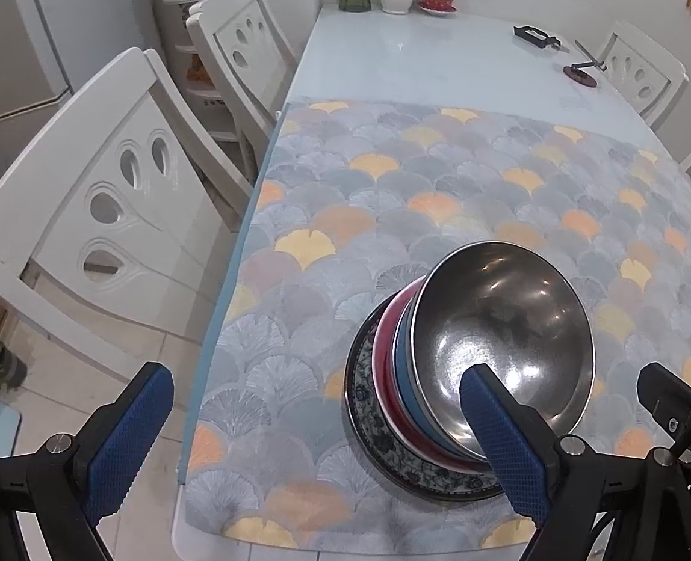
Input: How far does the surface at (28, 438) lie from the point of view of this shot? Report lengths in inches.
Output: 33.1
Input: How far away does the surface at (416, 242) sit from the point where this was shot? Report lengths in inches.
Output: 13.8
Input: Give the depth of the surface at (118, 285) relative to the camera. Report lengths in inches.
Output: 13.0
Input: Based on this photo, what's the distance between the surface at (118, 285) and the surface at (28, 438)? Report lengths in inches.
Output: 44.8
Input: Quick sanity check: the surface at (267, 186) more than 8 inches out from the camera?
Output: yep
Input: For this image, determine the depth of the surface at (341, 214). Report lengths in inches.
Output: 14.5
